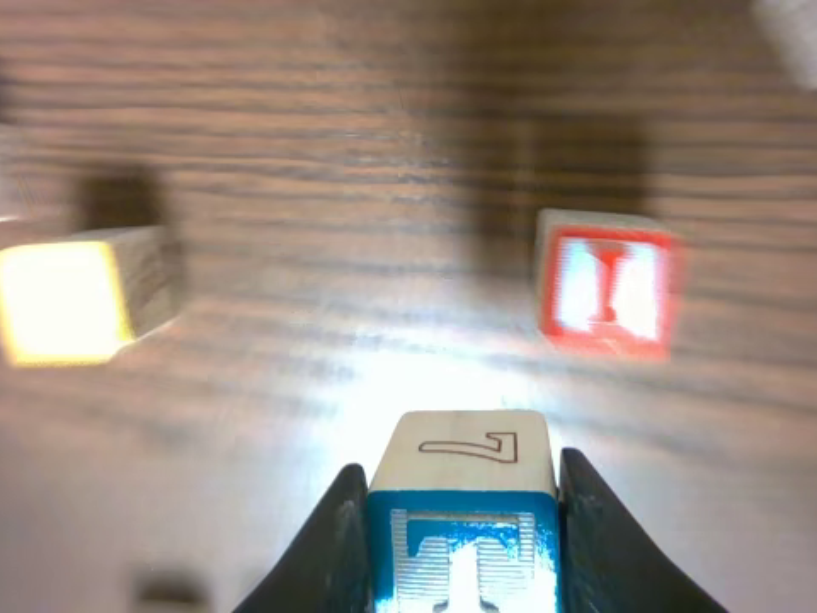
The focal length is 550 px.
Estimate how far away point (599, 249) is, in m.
0.126
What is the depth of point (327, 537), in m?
0.069
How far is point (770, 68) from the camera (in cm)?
14.0
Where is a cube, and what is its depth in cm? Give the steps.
Location: (462, 503)
Edge pixels: (368, 511), (557, 511)
Size in the image = 557 - 368 = 189 px
Physical size ≈ 2.7 cm
Distance = focal length * physical size / size in the image = 550 * 2.7 / 189 = 7.9 cm
